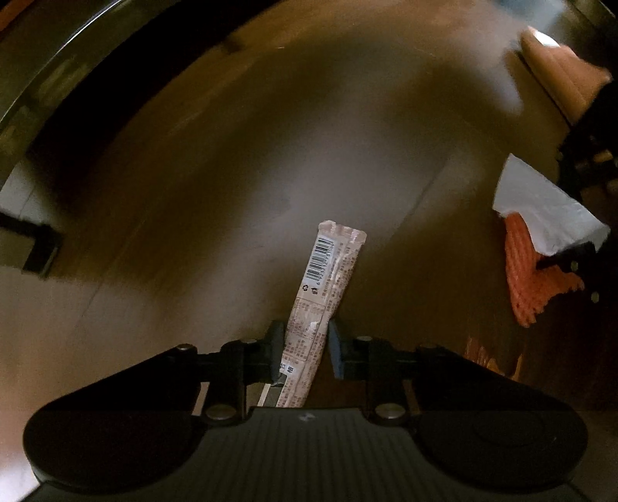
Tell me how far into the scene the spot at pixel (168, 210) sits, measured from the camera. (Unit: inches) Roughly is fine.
8 in.
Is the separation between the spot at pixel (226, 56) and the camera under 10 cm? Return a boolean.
False
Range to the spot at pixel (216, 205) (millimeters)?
206 mm.
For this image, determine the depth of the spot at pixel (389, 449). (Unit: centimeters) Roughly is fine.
5 cm.
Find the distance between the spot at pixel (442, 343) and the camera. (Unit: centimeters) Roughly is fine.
19 cm.
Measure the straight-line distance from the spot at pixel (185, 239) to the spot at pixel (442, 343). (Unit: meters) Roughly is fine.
0.21 m.
